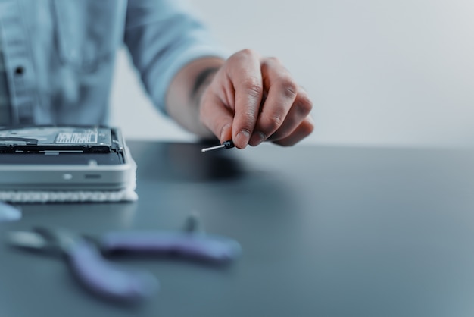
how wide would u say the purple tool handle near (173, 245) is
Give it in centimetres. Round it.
Around 1 centimetre, I'd say.
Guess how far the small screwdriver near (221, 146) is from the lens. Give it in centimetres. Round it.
Roughly 61 centimetres.
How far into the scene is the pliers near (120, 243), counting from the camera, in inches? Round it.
17 inches or so.
